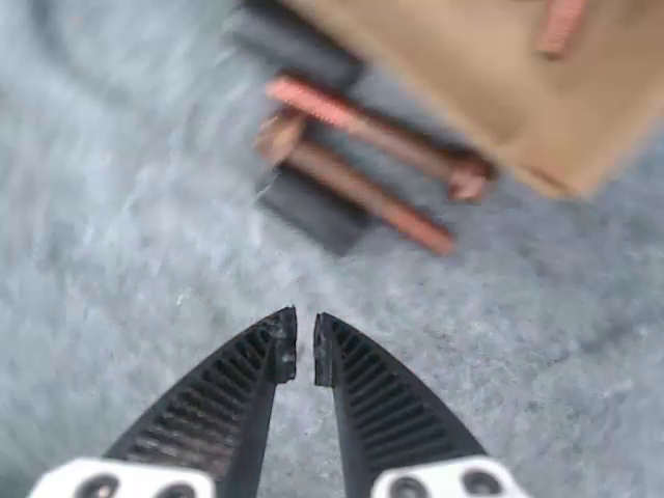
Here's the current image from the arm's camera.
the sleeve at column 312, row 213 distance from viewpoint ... 151 mm
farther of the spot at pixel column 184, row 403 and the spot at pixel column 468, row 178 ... the spot at pixel column 468, row 178
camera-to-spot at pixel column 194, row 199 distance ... 162 mm
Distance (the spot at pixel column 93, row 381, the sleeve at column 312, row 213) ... 113 mm
